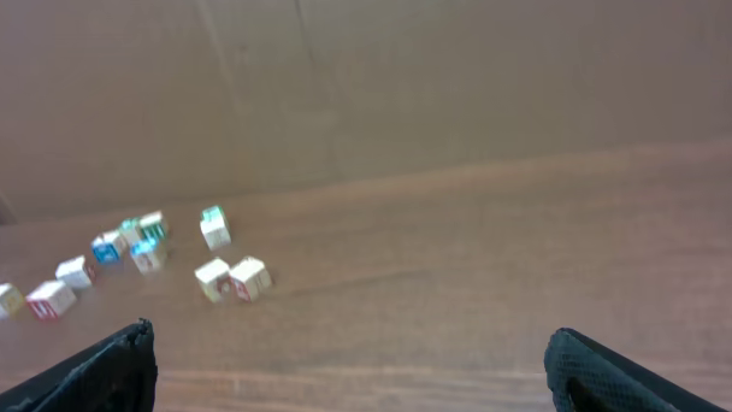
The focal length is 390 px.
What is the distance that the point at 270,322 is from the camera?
38.0 cm

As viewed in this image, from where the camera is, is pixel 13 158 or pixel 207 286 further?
pixel 13 158

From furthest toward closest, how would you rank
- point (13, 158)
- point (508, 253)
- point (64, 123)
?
point (13, 158)
point (64, 123)
point (508, 253)

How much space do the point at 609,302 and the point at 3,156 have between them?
105.6cm

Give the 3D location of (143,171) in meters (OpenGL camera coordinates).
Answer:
(-0.416, 0.064, -0.721)

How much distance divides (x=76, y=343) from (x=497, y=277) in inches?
17.37

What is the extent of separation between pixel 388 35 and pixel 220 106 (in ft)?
0.947

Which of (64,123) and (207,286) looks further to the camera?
(64,123)

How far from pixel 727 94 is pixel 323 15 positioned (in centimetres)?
53.4

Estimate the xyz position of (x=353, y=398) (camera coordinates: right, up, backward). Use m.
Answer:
(-0.009, -0.142, -0.288)

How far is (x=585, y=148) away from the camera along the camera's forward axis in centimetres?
56.1

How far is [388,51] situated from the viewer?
1.759ft

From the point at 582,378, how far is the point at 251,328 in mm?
344

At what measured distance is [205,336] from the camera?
1.245 ft

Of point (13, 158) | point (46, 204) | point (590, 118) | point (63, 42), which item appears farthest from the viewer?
point (46, 204)

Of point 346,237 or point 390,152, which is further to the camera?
point 390,152

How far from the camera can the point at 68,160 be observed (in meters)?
0.745

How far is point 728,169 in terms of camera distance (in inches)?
17.98

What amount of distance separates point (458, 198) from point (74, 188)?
762mm

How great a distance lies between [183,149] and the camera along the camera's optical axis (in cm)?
67.9

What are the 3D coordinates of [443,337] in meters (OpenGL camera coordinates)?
(0.064, -0.108, -0.321)

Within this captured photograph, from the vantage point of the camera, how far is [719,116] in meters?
0.514

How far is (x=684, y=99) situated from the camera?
0.512 metres
